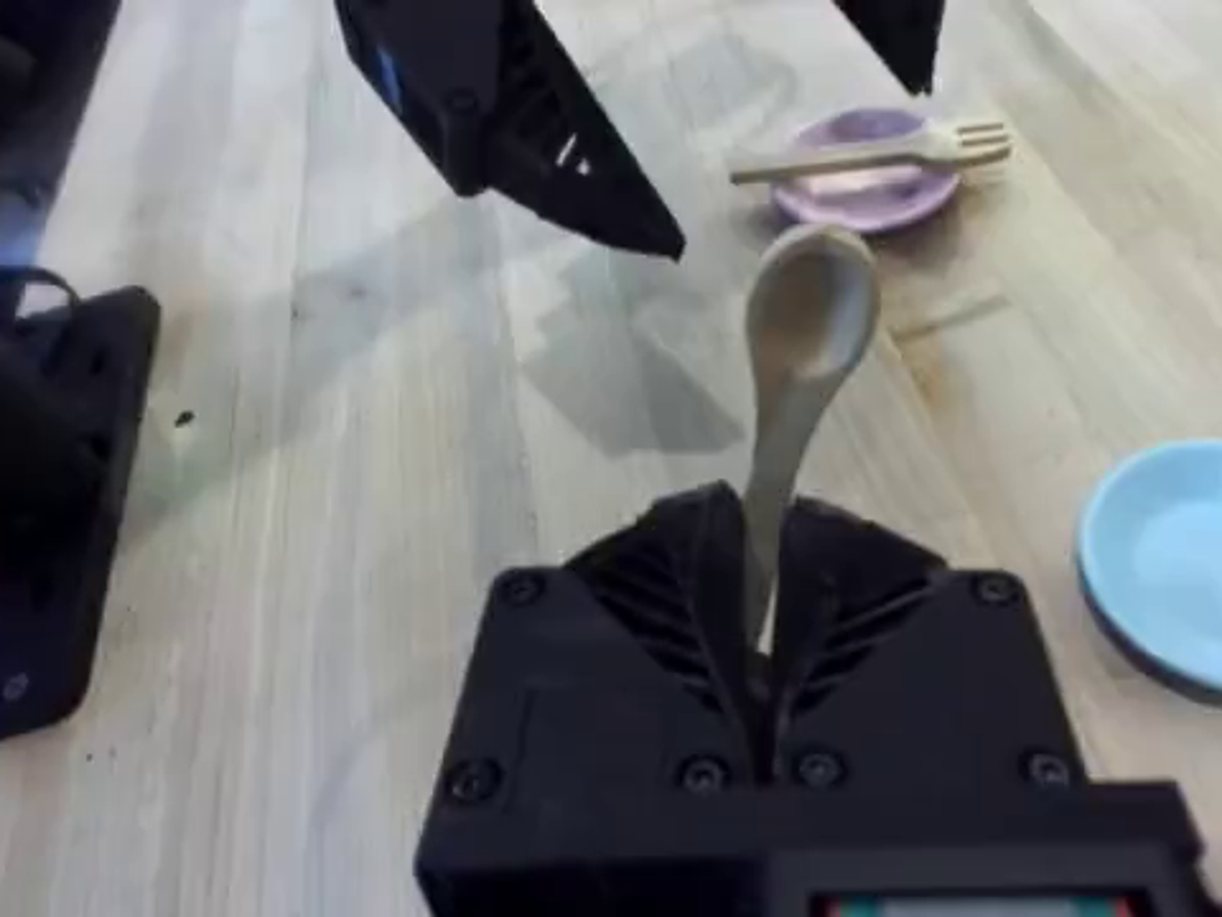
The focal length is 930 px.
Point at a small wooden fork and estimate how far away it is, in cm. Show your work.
Pixel: (961, 143)
Opposite edges: (729, 166), (1010, 141)
Apparent span = sqrt((1010 - 729)^2 + (166 - 141)^2) = 282 px
Actual span: about 11.3 cm
Depth = focal length * actual span / apparent span = 930 * 11.3 / 282 = 37.3 cm
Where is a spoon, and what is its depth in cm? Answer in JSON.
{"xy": [815, 296], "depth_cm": 17.4}
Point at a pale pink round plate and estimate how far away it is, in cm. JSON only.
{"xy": [871, 202], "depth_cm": 37.5}
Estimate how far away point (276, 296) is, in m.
0.403
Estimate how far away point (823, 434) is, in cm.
31.7
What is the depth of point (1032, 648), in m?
0.131
